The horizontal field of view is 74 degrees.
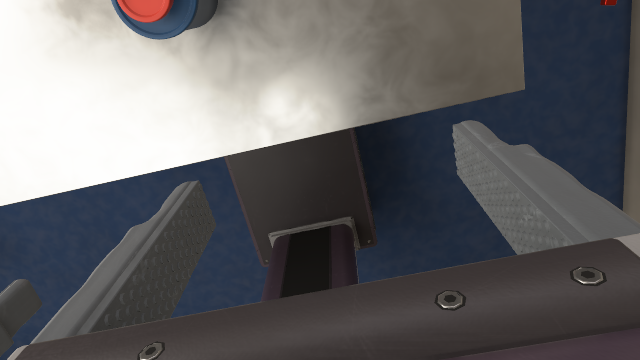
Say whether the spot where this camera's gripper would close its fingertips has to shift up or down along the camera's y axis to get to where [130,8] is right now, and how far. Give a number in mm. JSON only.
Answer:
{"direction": "up", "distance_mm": 176}

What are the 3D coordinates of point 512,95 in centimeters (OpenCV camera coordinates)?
(63.9, -28.1, 140.1)

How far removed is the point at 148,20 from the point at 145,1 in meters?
0.018

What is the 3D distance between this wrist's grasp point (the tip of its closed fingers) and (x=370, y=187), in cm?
136.7

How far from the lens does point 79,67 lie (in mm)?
603

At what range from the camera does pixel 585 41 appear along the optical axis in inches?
52.39

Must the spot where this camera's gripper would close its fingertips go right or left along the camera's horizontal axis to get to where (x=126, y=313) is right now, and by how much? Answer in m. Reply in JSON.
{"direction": "left", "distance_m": 0.057}

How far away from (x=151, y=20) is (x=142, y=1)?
20 millimetres

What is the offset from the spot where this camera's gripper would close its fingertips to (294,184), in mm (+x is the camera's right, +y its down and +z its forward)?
(-81, 15, 1091)

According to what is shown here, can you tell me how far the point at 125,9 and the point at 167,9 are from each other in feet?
0.142

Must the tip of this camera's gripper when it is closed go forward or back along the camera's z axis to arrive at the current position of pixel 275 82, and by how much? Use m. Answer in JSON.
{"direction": "forward", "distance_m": 0.420}

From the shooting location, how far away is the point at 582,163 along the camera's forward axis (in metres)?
1.489

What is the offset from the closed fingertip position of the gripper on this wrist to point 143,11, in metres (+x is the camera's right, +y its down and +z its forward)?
(-0.186, -0.173, 0.250)

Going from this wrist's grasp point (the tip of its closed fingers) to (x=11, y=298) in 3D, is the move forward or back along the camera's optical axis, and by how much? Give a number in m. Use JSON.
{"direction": "forward", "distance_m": 0.090}

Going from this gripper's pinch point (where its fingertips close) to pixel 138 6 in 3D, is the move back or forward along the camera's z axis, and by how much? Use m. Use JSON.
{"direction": "forward", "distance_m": 0.249}

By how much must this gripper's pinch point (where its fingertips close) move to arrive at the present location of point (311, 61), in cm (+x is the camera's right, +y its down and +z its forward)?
(-1.5, -16.6, 40.8)

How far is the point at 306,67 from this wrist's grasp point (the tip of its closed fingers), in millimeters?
441

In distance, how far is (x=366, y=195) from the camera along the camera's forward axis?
4.225 ft

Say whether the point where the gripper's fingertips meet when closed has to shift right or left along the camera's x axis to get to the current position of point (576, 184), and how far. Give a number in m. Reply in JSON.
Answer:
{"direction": "right", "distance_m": 0.063}

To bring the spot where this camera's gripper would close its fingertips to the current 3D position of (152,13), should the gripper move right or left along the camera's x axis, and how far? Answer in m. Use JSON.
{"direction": "left", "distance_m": 0.177}
